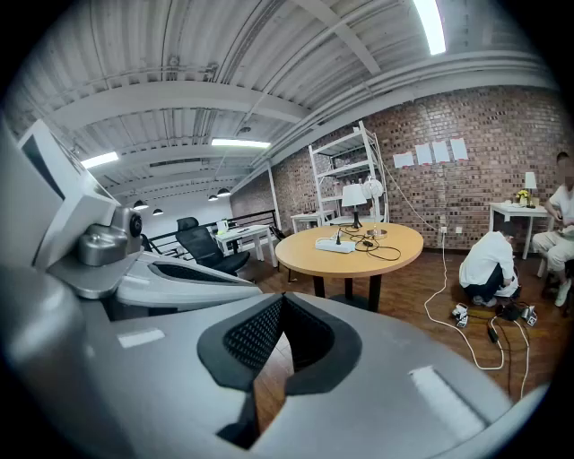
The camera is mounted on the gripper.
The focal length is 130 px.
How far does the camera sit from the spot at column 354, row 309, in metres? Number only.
0.07

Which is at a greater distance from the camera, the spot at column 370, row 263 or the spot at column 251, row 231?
spot at column 251, row 231

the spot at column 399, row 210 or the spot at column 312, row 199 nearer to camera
spot at column 399, row 210

